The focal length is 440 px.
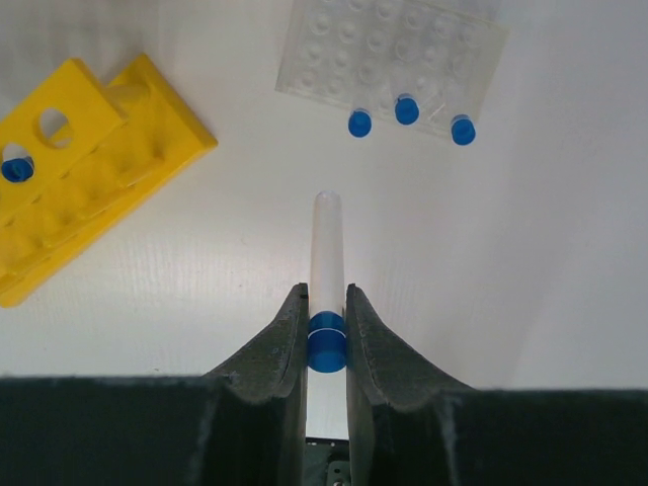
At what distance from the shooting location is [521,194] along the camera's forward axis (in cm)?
33.7

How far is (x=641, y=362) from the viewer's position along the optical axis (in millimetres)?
394

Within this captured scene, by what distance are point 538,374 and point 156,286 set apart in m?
0.355

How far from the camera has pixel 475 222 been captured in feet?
1.138

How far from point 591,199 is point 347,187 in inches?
7.61

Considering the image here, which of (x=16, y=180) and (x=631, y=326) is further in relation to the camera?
(x=631, y=326)

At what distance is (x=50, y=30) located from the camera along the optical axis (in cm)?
30.2

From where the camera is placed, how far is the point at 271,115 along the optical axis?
320mm

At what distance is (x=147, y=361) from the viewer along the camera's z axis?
0.405 meters

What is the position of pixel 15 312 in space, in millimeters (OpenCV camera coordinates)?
(-272, 61, 387)

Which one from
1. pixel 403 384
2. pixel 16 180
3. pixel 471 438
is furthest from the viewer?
pixel 16 180

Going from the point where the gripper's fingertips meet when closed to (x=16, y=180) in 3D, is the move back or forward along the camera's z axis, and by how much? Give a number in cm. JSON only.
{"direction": "forward", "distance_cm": 9.9}

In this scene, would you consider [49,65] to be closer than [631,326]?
Yes

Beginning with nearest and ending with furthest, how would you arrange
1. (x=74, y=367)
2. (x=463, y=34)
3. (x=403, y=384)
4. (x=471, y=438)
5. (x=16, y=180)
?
(x=471, y=438), (x=403, y=384), (x=16, y=180), (x=463, y=34), (x=74, y=367)

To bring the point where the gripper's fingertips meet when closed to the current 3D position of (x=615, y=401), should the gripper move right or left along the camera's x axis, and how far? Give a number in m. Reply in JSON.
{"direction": "right", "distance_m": 0.020}

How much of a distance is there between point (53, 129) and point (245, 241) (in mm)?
156

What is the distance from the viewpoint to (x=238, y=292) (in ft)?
1.232

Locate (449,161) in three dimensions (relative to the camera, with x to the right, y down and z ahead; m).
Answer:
(0.095, -0.062, 0.329)

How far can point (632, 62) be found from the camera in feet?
0.983

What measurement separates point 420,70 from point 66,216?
11.29 inches

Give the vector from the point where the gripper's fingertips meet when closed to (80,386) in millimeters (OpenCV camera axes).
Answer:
(-21, -6, -115)

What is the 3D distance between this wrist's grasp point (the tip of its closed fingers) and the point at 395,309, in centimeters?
24.0

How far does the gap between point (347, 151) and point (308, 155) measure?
3.0cm

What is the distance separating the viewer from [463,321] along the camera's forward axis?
0.382 meters

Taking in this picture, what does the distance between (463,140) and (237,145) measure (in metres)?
0.169

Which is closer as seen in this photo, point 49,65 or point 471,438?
point 471,438

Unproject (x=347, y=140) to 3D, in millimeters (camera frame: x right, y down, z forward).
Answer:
(18, -77, 326)
